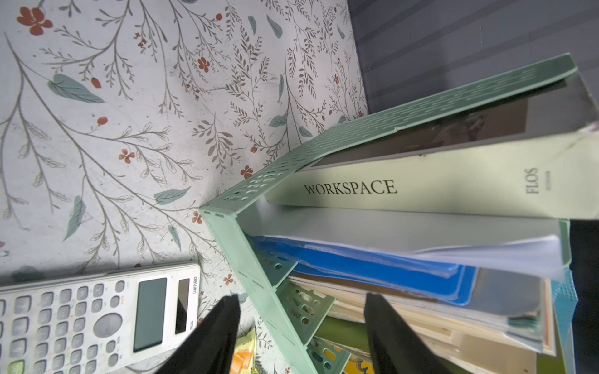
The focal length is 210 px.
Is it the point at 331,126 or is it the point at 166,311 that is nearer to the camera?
the point at 166,311

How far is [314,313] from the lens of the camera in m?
0.257

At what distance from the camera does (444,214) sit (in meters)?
0.134

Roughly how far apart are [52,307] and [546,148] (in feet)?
1.051

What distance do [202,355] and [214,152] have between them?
8.72 inches

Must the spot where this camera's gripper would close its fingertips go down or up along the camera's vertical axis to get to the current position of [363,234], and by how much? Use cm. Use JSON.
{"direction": "up", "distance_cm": 1.9}

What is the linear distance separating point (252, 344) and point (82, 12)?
1.195 ft

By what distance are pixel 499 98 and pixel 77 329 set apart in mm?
367

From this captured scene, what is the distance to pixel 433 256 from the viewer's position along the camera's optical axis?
104 millimetres

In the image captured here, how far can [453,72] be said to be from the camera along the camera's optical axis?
382 mm

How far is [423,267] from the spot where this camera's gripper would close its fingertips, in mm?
66

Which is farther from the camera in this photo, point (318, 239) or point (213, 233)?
point (213, 233)

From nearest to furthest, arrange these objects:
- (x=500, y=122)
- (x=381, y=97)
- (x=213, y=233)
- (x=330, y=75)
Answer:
(x=500, y=122) → (x=213, y=233) → (x=330, y=75) → (x=381, y=97)

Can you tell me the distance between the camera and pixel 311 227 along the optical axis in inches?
7.50

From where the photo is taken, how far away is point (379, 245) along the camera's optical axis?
12.9 centimetres

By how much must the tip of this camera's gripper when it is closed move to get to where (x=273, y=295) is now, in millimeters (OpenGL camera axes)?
(-25, -48, -106)

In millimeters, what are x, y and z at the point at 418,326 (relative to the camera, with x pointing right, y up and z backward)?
(105, -115, -183)

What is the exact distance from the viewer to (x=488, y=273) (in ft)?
0.445

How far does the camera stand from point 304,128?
35.2cm

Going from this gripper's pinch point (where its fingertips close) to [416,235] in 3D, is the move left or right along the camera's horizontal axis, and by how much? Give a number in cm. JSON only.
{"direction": "right", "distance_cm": 6.9}

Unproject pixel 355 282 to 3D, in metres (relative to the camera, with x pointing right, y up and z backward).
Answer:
(0.052, -0.082, -0.191)

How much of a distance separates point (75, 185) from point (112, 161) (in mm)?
31

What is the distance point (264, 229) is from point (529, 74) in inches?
10.87

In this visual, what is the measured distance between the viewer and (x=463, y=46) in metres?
0.363

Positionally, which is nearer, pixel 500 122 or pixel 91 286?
pixel 500 122

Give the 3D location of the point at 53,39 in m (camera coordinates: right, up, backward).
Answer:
(-0.200, 0.112, -0.170)

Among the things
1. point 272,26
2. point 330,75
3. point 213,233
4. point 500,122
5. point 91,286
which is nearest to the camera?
point 500,122
